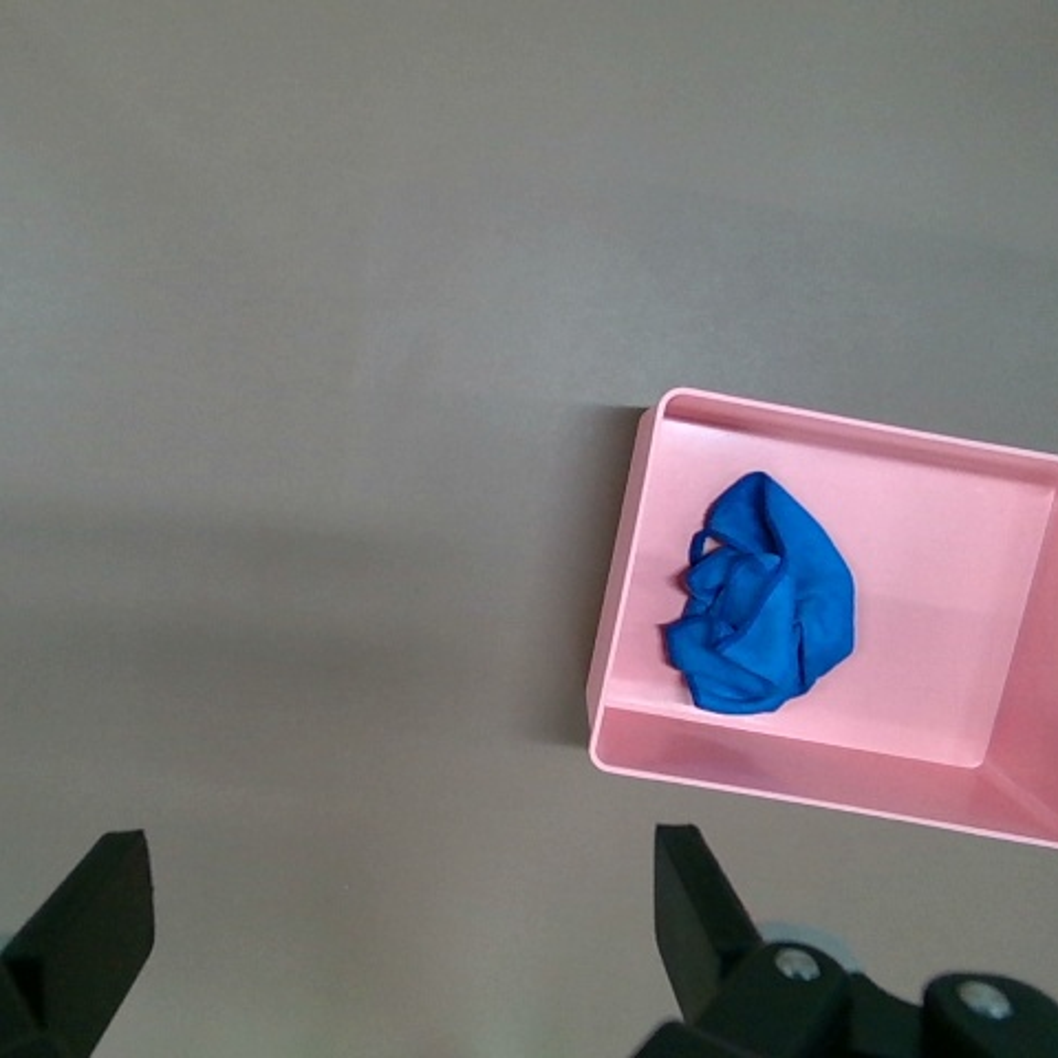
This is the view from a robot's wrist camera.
Q: Where along the depth axis is the cloth near [765, 627], counting from the camera? Give it in meters.
A: around 0.573 metres
Q: how wide is the cloth near [765, 627], more than 0.07 metres?
A: yes
Q: The pink bin near [1006, 563] is how far from the camera? Give it in meters.
A: around 0.614 metres
